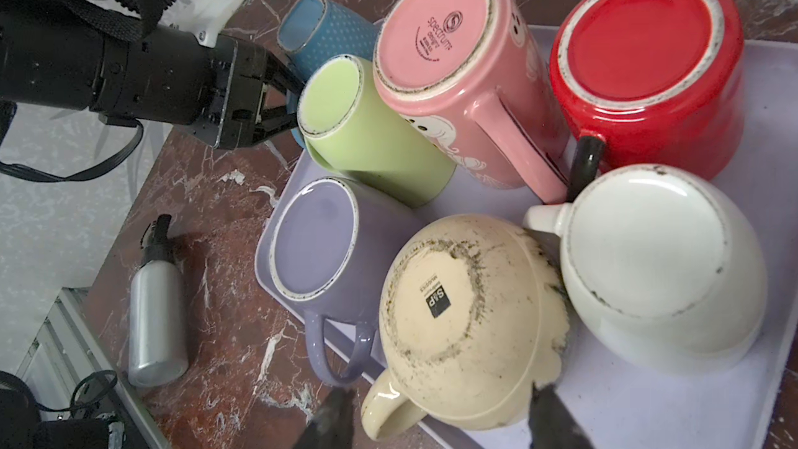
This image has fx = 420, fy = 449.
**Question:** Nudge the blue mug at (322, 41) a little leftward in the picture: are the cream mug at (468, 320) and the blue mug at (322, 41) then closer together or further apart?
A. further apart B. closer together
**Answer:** A

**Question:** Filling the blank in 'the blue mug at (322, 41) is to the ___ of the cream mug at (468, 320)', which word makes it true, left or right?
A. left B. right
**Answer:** A

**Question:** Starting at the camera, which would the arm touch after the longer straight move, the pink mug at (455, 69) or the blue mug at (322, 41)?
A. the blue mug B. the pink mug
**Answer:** A

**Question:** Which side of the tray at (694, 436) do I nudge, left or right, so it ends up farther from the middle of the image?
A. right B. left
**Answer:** B

